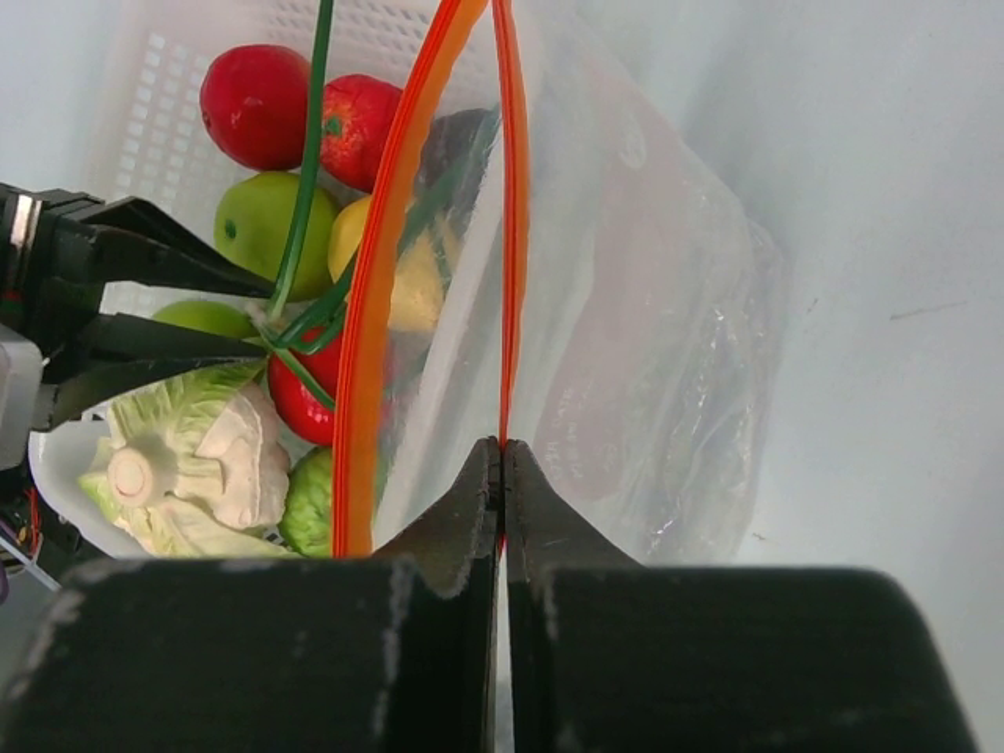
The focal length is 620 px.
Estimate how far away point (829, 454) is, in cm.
32.1
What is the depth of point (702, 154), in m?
0.337
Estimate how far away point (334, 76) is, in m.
0.389
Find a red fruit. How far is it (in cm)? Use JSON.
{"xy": [253, 98], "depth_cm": 35.5}
